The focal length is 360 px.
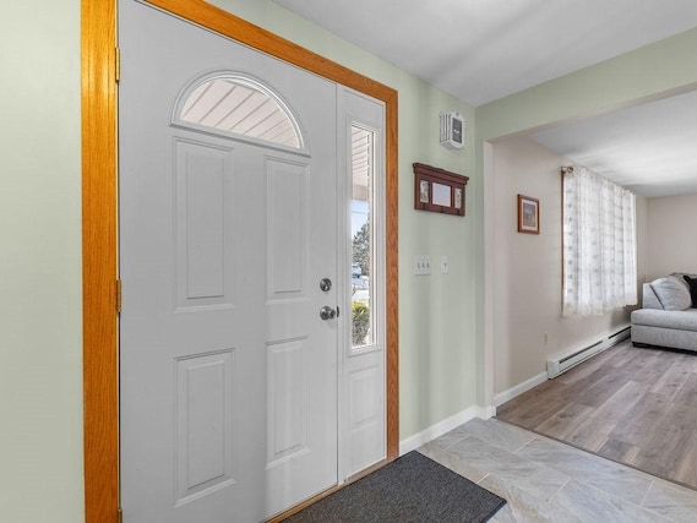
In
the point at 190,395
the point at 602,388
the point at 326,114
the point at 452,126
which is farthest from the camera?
the point at 602,388

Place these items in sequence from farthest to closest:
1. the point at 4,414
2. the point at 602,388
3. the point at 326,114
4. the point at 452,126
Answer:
the point at 602,388, the point at 452,126, the point at 326,114, the point at 4,414

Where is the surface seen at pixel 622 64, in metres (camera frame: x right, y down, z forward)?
(1.55, -1.11, 1.96)

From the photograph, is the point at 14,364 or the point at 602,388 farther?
the point at 602,388

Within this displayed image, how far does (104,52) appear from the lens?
4.14ft

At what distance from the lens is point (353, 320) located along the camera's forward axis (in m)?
1.97

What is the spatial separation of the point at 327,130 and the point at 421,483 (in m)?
1.92

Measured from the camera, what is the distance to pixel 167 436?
4.53ft

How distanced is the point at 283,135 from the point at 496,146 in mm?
1945

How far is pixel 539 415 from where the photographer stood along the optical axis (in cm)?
269

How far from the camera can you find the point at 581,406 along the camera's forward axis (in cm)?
285

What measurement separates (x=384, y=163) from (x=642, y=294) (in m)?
5.90

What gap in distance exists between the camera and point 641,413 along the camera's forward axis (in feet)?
8.89

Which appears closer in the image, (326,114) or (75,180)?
(75,180)

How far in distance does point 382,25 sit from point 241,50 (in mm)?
721

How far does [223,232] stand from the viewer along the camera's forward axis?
151 cm

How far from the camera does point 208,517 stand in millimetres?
1469

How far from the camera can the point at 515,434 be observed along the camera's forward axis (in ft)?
7.92

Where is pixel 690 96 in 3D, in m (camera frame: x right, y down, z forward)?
(2.38, -1.15, 2.40)

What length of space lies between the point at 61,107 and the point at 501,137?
2.48 meters

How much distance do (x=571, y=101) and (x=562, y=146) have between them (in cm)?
148

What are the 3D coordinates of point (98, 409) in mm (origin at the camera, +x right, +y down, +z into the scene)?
(-840, 499, 1238)

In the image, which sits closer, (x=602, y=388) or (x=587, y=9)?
(x=587, y=9)
